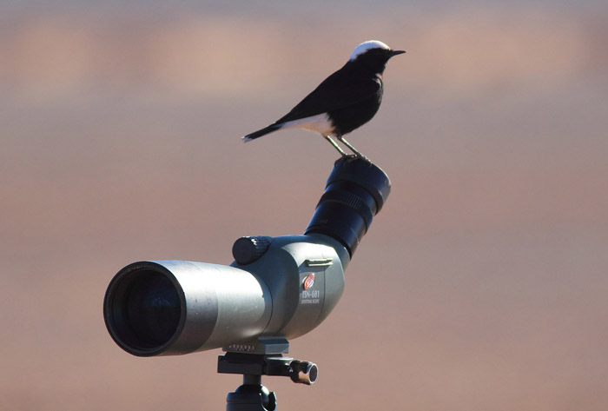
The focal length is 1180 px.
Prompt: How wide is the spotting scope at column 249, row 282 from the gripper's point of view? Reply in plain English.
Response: The real width of the spotting scope at column 249, row 282 is roughly 91 mm.

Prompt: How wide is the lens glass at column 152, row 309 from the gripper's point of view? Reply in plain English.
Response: The real width of the lens glass at column 152, row 309 is roughly 54 mm.

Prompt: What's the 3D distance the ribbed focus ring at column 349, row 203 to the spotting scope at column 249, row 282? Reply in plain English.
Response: The vector from the ribbed focus ring at column 349, row 203 to the spotting scope at column 249, row 282 has a length of 189 mm.

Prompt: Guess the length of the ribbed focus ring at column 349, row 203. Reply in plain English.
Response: The object referred to as the ribbed focus ring at column 349, row 203 is roughly 47 mm long.

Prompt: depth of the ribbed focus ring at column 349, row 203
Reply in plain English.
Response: The ribbed focus ring at column 349, row 203 is at a depth of 1059 mm.

